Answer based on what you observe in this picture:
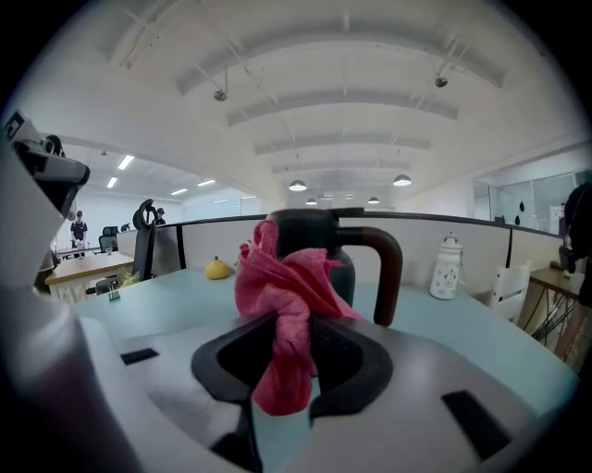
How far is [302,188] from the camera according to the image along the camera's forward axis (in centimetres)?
394.4

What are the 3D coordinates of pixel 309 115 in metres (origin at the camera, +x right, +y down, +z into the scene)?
(0.311, -2.951, 2.622)

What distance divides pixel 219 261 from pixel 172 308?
26.1 cm

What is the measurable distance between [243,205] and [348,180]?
427.6 cm

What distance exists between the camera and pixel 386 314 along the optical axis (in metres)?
0.121

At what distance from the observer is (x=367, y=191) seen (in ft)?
17.654

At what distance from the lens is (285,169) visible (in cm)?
472.3

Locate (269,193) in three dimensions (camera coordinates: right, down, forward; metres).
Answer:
(-1.037, -1.875, 5.249)

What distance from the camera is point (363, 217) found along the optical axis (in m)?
0.439

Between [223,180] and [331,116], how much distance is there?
122.75 inches

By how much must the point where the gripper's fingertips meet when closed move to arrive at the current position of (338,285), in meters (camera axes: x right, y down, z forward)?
(0.050, -0.009, 0.029)

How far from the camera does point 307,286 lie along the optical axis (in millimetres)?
102

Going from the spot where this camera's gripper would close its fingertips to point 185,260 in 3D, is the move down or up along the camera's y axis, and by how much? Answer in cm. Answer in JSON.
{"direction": "down", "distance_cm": 6.0}

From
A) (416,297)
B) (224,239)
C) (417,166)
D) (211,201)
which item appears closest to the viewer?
(416,297)

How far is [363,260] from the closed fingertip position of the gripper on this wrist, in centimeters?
41.8

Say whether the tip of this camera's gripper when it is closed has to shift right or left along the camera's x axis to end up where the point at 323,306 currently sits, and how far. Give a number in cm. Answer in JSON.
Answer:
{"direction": "right", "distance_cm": 2.8}

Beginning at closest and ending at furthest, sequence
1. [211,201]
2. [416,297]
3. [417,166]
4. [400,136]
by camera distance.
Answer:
1. [416,297]
2. [400,136]
3. [417,166]
4. [211,201]

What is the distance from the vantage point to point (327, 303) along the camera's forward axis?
0.100 m

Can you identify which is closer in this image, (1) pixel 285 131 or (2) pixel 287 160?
(1) pixel 285 131

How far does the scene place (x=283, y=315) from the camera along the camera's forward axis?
9.8 cm

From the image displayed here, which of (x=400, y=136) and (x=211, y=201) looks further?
(x=211, y=201)

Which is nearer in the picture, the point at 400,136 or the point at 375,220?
the point at 375,220

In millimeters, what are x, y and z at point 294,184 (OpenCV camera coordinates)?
(-43, -1590, 3719)

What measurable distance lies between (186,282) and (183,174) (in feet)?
17.184

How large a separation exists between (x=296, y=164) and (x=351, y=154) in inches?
74.28

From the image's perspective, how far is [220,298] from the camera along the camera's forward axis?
0.369 meters

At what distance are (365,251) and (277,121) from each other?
3.782 metres
